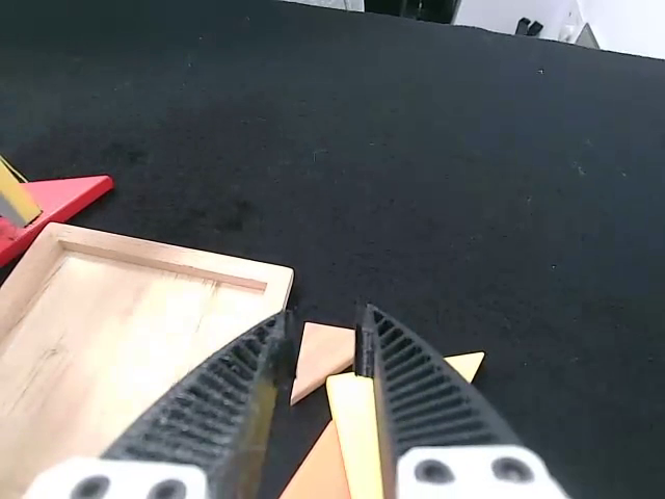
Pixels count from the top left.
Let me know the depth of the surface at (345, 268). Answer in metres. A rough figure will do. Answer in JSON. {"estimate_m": 0.22}
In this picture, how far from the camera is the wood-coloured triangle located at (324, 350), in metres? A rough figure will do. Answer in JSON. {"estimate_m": 0.19}
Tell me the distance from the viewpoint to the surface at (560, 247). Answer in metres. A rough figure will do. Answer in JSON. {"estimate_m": 0.24}
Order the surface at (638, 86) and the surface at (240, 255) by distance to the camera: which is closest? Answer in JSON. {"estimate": "surface at (240, 255)"}
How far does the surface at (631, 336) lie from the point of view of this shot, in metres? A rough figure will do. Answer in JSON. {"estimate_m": 0.21}
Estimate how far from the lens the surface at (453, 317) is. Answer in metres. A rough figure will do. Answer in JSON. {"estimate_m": 0.21}
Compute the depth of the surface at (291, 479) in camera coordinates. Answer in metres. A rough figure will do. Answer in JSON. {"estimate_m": 0.17}
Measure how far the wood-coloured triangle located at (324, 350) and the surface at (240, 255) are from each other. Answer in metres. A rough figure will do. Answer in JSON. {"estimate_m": 0.06}
